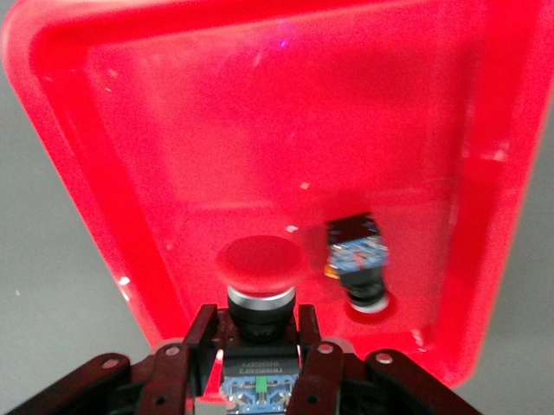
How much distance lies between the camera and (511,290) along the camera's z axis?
27.0cm

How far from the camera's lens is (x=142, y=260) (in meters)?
0.245

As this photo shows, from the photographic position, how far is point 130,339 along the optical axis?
0.317m

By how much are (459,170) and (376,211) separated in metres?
0.058

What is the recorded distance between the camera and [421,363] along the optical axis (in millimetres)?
307

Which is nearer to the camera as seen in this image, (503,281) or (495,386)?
(503,281)

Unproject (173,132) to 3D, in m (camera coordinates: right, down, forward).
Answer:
(-0.066, -0.049, 0.207)

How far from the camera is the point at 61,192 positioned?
23.3cm

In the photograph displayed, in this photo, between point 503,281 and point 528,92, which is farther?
point 503,281

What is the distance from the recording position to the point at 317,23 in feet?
0.568

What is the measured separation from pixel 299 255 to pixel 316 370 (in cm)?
5.4

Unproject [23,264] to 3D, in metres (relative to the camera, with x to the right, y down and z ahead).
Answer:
(-0.208, 0.043, 0.270)

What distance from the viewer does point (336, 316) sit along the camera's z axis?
29.2cm

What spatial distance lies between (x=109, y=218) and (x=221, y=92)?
0.108 meters

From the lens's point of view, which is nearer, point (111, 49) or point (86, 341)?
point (111, 49)

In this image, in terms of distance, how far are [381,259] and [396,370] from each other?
121mm

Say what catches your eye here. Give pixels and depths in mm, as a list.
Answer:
- tray (78, 165): 194 mm

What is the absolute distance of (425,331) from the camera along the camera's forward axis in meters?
0.297
